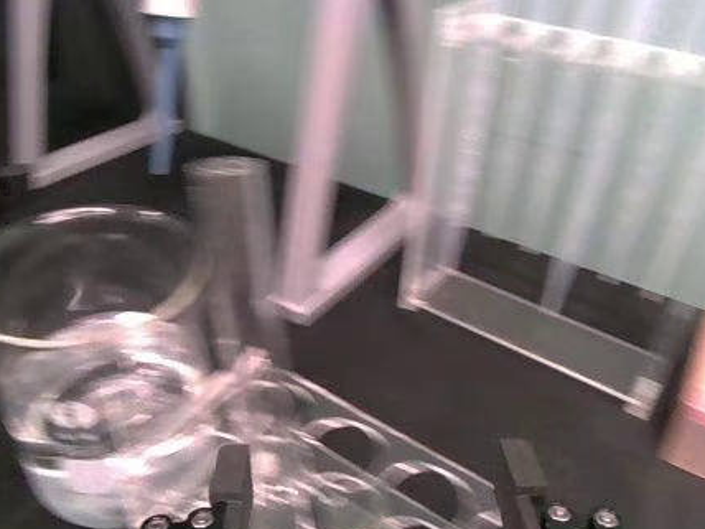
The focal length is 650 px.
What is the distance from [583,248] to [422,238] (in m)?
0.47

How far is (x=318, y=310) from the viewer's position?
420 millimetres

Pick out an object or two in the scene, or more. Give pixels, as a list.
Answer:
- tube (234, 251)

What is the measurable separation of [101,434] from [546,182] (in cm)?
25.4

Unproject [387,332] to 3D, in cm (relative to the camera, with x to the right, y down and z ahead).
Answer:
(2.2, 4.2, 40.9)

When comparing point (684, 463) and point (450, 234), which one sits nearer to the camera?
point (684, 463)

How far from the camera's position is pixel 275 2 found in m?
0.86

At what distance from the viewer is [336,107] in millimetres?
352

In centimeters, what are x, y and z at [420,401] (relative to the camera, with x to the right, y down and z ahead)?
(3.8, 7.6, 36.2)

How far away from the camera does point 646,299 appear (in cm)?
45.7

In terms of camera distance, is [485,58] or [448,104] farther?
[448,104]

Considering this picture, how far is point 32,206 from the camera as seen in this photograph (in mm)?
507

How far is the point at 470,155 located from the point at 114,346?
0.23 metres

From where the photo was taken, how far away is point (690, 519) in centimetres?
31.5

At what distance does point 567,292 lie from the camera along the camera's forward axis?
0.45 meters

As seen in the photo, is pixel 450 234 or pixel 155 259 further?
pixel 450 234

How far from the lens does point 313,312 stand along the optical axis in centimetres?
41.2

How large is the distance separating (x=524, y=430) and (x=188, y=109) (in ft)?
2.70
